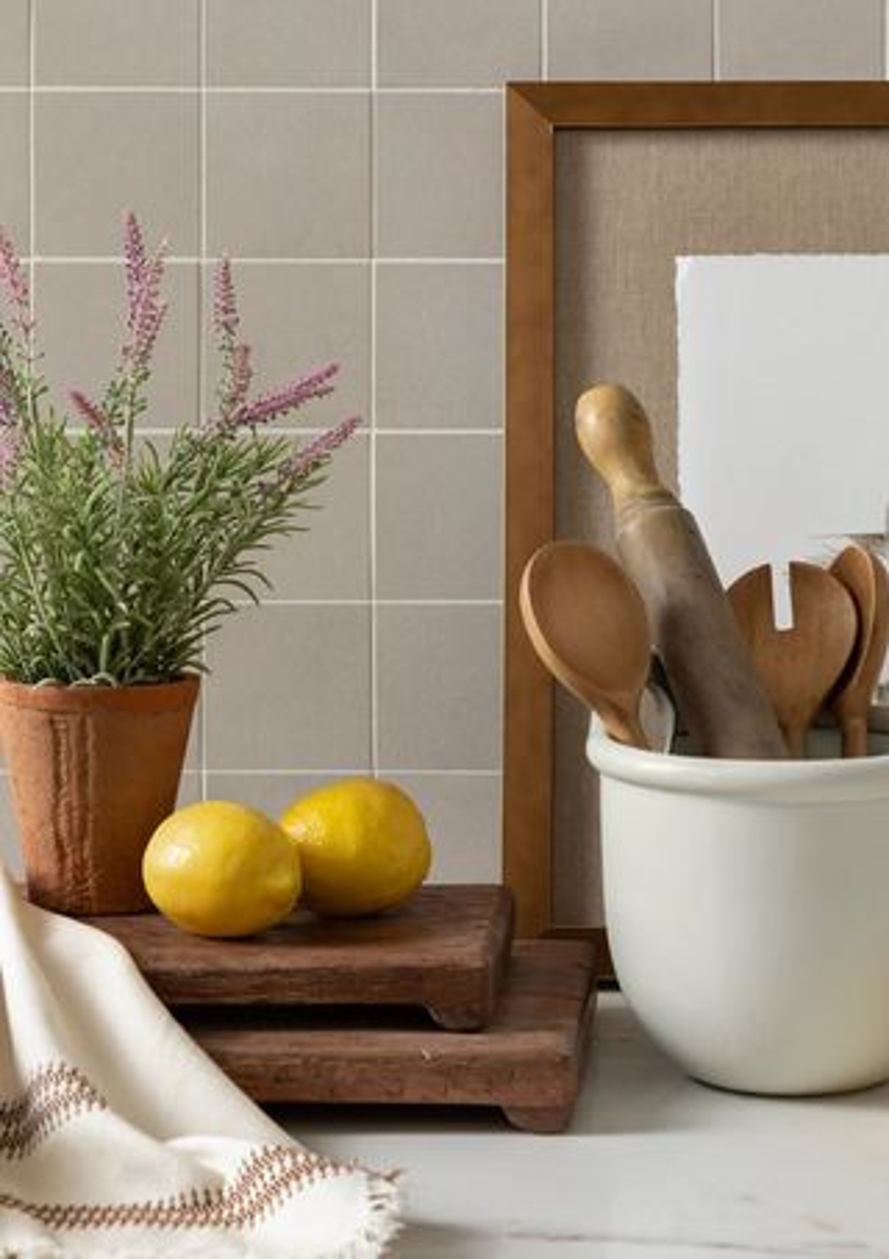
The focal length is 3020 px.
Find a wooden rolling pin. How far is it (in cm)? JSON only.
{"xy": [676, 585], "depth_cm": 151.6}
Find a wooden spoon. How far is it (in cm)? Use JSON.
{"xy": [590, 632], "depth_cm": 148.9}
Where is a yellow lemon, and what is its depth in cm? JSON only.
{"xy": [220, 871], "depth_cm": 148.2}
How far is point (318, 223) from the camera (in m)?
1.780
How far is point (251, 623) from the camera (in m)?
1.796
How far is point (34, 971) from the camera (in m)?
1.447
